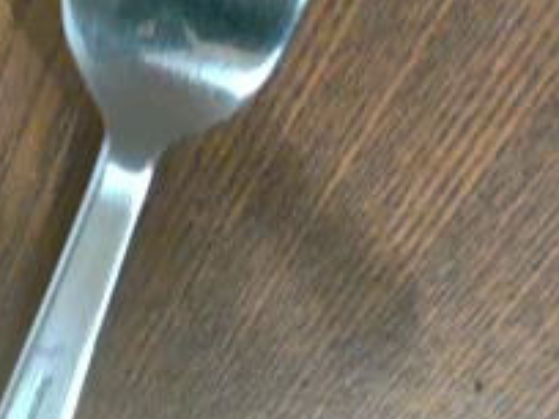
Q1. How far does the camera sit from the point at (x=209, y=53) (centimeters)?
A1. Estimated at 9.9 cm.

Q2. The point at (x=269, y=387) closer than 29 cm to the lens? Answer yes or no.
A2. Yes.

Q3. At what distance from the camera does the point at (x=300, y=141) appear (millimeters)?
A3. Somewhere near 118 mm.

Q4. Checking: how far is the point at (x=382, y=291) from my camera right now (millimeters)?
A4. Looks like 126 mm.

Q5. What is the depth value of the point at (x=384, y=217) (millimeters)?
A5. It's roughly 121 mm from the lens.

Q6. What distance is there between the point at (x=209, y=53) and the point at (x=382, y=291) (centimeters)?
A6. Roughly 4.5 cm in a straight line.

